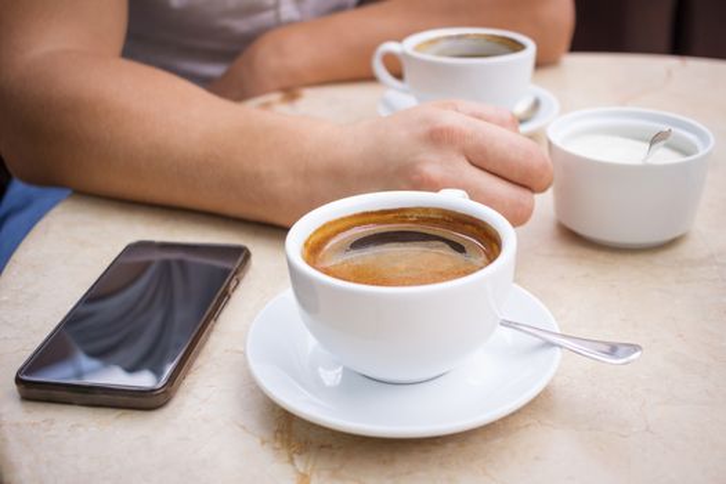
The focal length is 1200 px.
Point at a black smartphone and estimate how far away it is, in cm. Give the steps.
Location: (134, 327)
Edges: (32, 398), (242, 246)
Size in the image = sqrt((242 - 32)**2 + (398 - 246)**2) = 259 px
Actual size ~ 13.6 cm
Depth = focal length * actual size / size in the image = 1200 * 13.6 / 259 = 63.0 cm
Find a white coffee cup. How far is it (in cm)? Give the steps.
Location: (403, 310)
Edges: (298, 302), (508, 293)
Size in the image = sqrt((508 - 298)**2 + (302 - 293)**2) = 210 px
Actual size ~ 9.6 cm
Depth = focal length * actual size / size in the image = 1200 * 9.6 / 210 = 54.9 cm
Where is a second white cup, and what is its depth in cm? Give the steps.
Location: (461, 65)
Edges: (372, 61), (533, 67)
Size in the image = sqrt((533 - 372)**2 + (67 - 61)**2) = 161 px
Actual size ~ 11.8 cm
Depth = focal length * actual size / size in the image = 1200 * 11.8 / 161 = 88.0 cm
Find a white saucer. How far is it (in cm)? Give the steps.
Location: (400, 403)
Edges: (253, 375), (549, 378)
Size in the image = sqrt((549 - 253)**2 + (378 - 375)**2) = 296 px
Actual size ~ 14.1 cm
Depth = focal length * actual size / size in the image = 1200 * 14.1 / 296 = 57.2 cm
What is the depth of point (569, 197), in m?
0.722
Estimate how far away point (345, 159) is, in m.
0.726
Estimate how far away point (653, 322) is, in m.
0.639
